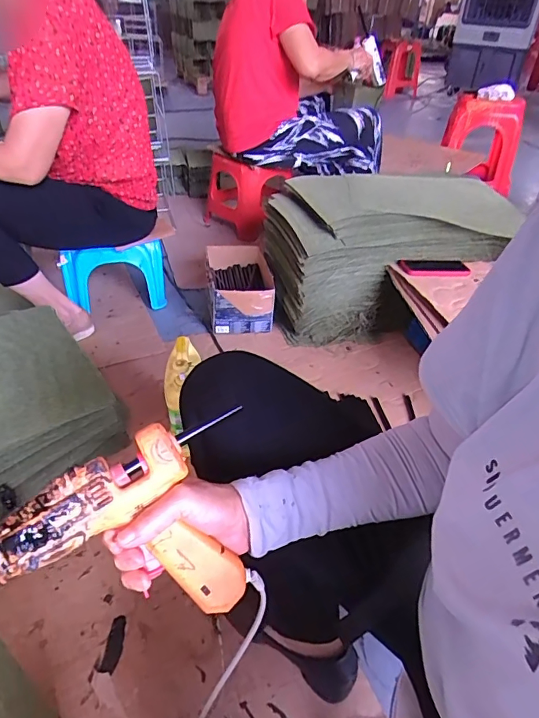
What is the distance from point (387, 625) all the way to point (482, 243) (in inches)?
42.05

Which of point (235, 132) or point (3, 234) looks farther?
point (235, 132)

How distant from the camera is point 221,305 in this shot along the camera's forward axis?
1255 millimetres

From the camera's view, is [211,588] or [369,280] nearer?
[211,588]

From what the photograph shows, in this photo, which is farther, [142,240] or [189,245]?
[189,245]

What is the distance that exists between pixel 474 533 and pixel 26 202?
107.8cm

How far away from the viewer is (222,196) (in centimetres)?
197.1

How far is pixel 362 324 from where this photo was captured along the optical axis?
1.28 metres

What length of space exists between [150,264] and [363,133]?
0.82 metres

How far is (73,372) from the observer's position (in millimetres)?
846

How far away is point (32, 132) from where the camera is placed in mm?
921

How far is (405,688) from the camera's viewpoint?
1.611 ft

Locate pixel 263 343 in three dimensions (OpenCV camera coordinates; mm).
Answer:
(-17, -44, 1292)

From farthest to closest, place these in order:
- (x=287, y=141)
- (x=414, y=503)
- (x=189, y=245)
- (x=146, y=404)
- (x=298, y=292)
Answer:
(x=189, y=245)
(x=287, y=141)
(x=298, y=292)
(x=146, y=404)
(x=414, y=503)

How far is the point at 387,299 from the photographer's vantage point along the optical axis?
4.142 ft

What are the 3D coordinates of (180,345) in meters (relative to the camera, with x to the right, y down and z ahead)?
(-0.171, -0.025, 0.894)

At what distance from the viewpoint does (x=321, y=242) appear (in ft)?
3.71

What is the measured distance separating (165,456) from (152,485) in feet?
0.08

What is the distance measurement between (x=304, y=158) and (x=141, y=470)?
4.819 feet

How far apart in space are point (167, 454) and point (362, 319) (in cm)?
98.2

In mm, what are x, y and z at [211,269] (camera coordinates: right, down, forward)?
(-178, -273, 1417)

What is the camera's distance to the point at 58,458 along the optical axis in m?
0.88

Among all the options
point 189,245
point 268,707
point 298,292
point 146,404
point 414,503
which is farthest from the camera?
point 189,245
